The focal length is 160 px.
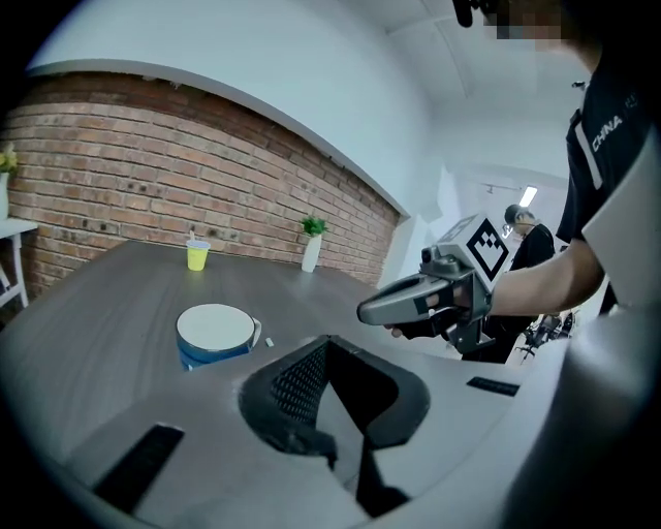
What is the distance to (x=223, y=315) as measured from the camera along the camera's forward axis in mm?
150

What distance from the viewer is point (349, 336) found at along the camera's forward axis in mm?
352

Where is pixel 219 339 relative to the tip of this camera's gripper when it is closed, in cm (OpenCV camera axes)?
(-11.0, 1.9, 0.9)

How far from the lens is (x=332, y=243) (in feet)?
3.553

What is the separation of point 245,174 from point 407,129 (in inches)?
55.79

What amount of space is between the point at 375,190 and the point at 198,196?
1.144m

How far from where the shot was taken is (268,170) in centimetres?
68.1

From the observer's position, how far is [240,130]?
531 mm

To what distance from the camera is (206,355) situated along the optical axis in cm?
10.3

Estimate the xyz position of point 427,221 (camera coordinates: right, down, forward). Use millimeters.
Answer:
(1127, -463, 1615)

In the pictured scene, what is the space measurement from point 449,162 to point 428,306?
198.3 centimetres

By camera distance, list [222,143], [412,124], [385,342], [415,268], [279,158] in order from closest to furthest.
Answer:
[385,342] < [222,143] < [279,158] < [412,124] < [415,268]

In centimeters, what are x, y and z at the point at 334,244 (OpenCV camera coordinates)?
(3.0, -12.1, 109.8)

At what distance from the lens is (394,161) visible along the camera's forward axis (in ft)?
3.483

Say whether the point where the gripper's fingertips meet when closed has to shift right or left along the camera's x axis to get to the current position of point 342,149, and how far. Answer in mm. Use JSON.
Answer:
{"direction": "right", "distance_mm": 61}

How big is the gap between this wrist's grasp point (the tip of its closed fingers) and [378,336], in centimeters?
33.7

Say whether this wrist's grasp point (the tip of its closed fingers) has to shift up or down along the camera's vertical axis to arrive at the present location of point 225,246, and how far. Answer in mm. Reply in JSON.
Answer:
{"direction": "up", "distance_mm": 125}

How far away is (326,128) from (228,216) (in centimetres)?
64.9

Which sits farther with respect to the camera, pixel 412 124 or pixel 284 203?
pixel 412 124

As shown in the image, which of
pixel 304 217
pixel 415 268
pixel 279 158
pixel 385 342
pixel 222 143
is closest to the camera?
pixel 385 342

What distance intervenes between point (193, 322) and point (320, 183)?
0.940m

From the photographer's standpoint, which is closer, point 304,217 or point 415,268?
point 304,217

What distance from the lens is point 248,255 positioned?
2.434 ft

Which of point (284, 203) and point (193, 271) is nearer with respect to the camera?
point (193, 271)

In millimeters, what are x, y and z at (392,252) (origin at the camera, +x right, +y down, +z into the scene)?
(668, -93, 1585)

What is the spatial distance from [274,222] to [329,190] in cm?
41.7

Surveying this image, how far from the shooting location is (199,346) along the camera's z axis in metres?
0.101
